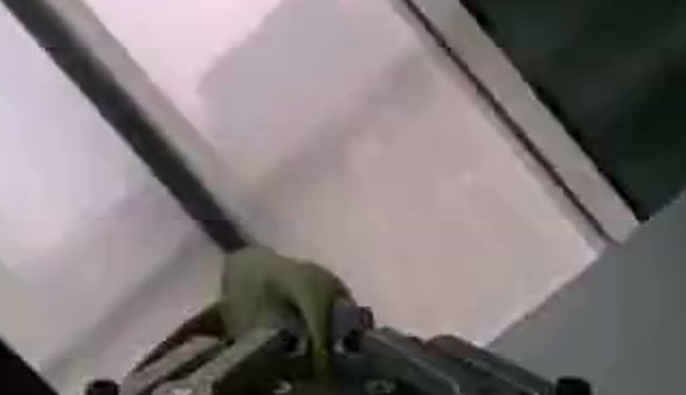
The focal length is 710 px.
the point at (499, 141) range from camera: 1.73 meters.
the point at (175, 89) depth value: 1.72 meters.
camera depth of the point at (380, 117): 1.73 meters.
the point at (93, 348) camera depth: 1.90 meters.
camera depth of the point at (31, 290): 1.86 meters.
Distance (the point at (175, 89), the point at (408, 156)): 0.60 meters.
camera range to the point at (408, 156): 1.75 meters.
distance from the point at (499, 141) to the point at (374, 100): 0.31 meters.
